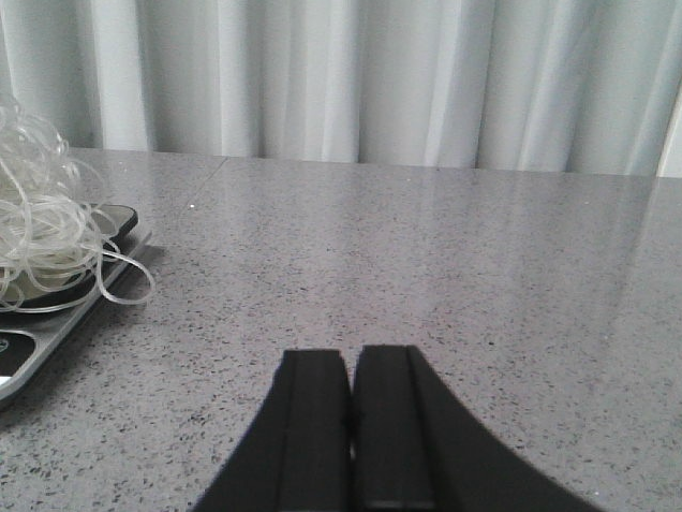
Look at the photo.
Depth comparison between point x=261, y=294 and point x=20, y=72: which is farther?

point x=20, y=72

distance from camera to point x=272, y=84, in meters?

0.678

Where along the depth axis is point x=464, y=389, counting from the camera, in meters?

0.276

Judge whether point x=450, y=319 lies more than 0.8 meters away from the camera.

no

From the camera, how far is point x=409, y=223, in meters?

0.493

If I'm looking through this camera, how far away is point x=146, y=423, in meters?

0.241

